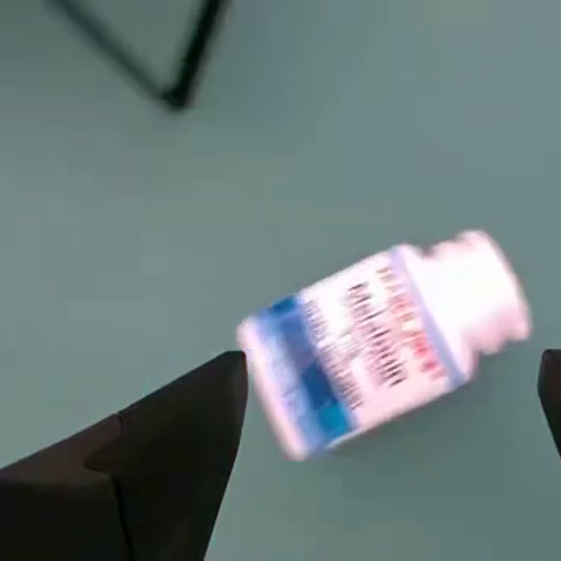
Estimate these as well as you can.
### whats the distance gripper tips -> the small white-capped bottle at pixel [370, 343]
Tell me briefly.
The distance from the fingertips to the small white-capped bottle at pixel [370, 343] is 5.2 cm.

